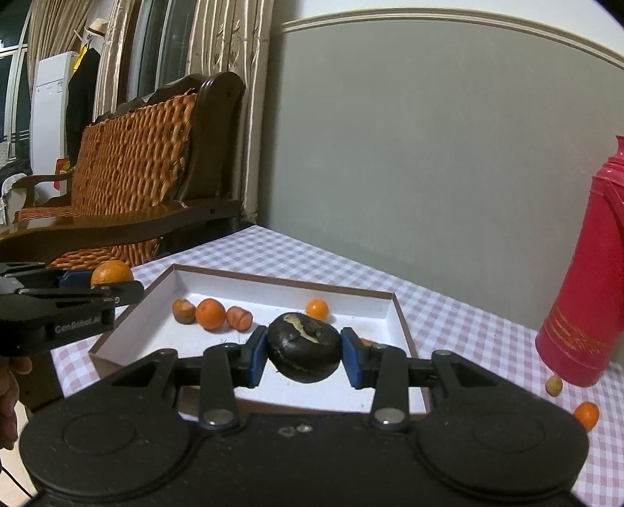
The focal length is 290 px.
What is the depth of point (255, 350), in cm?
10.9
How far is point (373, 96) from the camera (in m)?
0.510
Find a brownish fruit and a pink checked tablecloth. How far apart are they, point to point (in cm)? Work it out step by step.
Brownish fruit: at (185, 309), depth ≈ 34.5 cm
Pink checked tablecloth: at (449, 312), depth ≈ 44.1 cm
Gap in the image plane ≈ 39.4 cm
Depth gap = 44.1 - 34.5 = 9.6 cm
Straight-line distance = √(gap in the image plane² + depth gap²) = √(39.4² + 9.6²) = 40.6 cm
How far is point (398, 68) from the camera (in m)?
0.456
